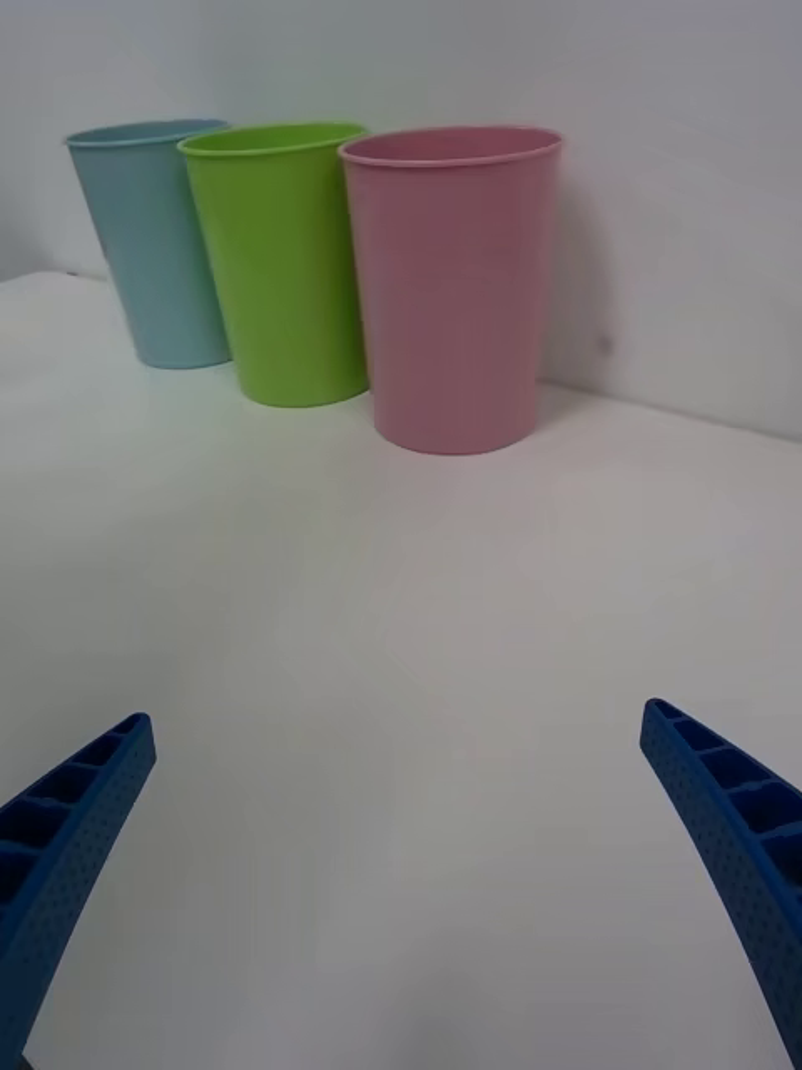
Operator: Check whether the width of the pink bin seen at (451, 283) is under 0.07 m.
Robot: No.
Operator: What depth does the camera see the pink bin seen at (451, 283) at in meters?
Robot: 0.461 m.
Operator: What is the real-world size of the pink bin seen at (451, 283) at its longest in meters?
Robot: 0.261 m.
